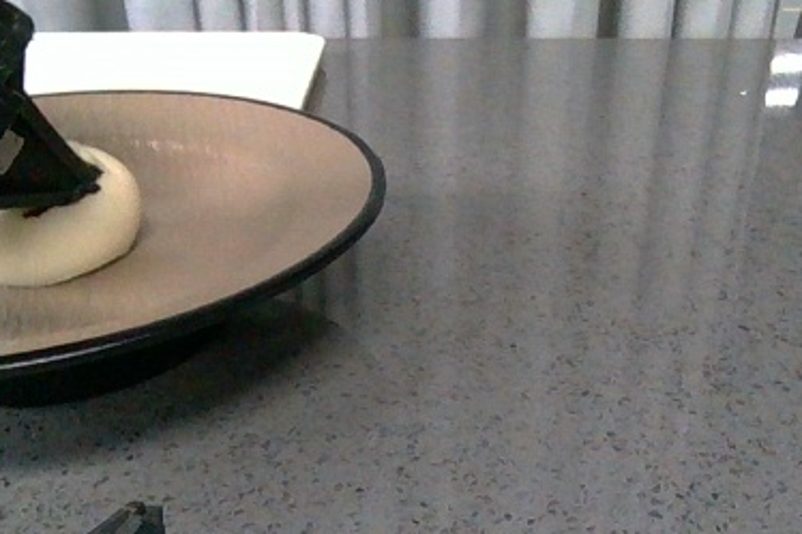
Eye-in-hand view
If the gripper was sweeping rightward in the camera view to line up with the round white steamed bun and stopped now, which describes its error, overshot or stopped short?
Overshot.
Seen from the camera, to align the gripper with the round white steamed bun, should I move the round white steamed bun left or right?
Right.
